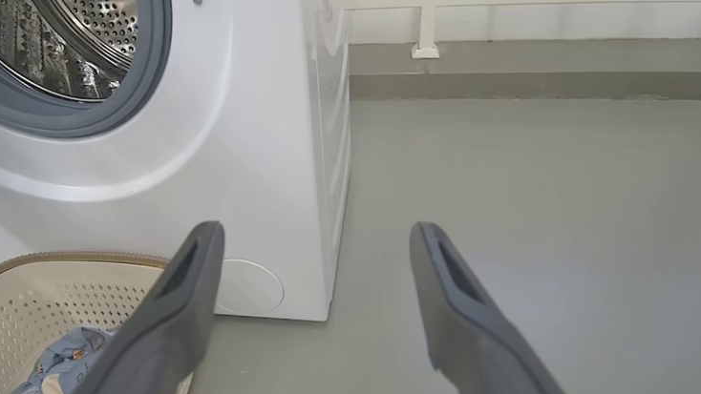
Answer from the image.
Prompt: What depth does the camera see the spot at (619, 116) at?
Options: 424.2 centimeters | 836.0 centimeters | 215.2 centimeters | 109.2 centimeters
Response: 109.2 centimeters

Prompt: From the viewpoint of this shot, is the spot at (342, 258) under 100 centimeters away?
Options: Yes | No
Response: Yes

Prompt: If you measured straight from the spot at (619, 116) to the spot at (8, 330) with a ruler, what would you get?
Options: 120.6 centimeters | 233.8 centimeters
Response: 120.6 centimeters

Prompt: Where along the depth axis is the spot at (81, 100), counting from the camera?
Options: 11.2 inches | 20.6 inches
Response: 20.6 inches

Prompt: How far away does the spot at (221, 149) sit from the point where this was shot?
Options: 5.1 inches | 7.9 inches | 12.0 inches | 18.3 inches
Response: 18.3 inches

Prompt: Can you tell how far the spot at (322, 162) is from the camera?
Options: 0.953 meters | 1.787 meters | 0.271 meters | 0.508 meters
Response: 0.508 meters

